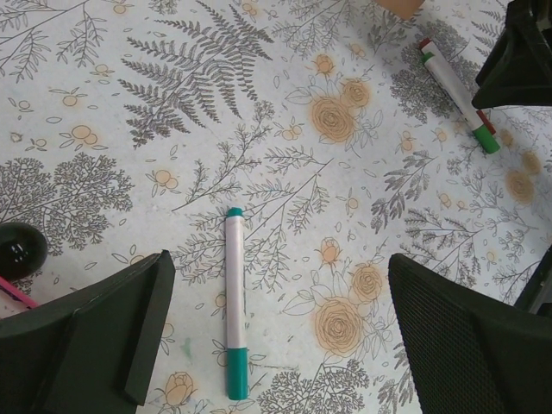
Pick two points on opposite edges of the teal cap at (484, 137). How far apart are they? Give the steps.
Physical size: about 3.0 cm
Endpoints: (478, 127), (494, 152)
Size in pixels = sqrt((494 - 478)^2 + (152 - 127)^2) = 30 px
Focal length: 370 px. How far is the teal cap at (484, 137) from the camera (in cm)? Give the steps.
Distance = focal length * physical size / size in pixels = 370 * 3.0 / 30 = 37.0 cm
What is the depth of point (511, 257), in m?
0.352
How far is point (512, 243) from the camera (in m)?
0.359
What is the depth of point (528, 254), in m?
0.362
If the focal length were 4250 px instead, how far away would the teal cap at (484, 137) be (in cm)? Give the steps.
Distance = focal length * physical size / size in pixels = 4250 * 3.0 / 30 = 425.0 cm
